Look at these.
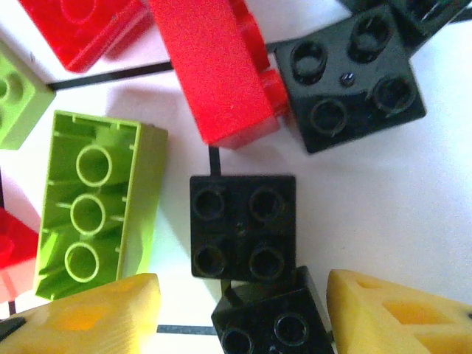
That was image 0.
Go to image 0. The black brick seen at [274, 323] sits 8.1 centimeters from the camera.
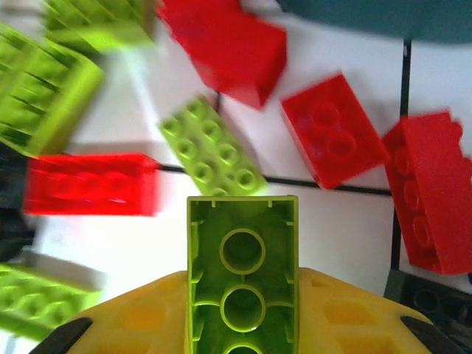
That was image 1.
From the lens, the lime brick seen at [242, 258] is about 9.4 centimeters away.
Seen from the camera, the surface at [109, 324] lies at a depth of 6.5 centimeters.
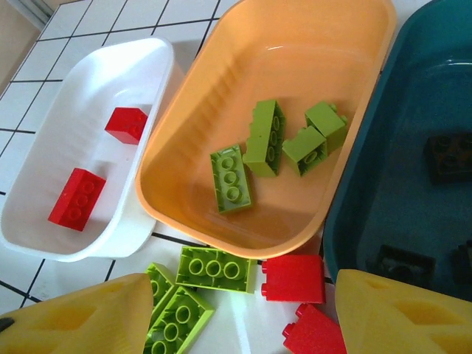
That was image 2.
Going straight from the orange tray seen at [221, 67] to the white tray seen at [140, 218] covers 17.3 centimeters.
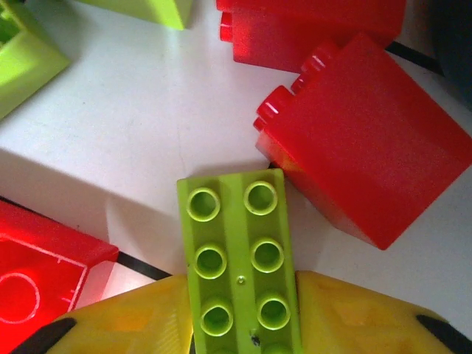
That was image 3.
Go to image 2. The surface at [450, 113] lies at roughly 23.6 centimeters from the camera.
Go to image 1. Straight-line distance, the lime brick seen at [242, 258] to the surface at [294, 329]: 2.6 centimeters.
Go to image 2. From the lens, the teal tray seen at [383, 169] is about 23.5 centimeters away.
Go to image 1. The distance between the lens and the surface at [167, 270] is 15.7 centimeters.
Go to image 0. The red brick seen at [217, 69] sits 7.2 centimeters from the camera.
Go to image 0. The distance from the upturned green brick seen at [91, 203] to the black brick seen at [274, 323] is 6.9 centimeters.
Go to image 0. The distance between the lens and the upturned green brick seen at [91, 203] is 9.7 centimeters.
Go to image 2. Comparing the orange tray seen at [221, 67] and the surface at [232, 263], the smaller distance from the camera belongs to the surface at [232, 263].
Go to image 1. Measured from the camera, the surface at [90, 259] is 16.6 centimeters away.
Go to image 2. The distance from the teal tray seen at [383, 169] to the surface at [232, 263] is 14.3 centimeters.
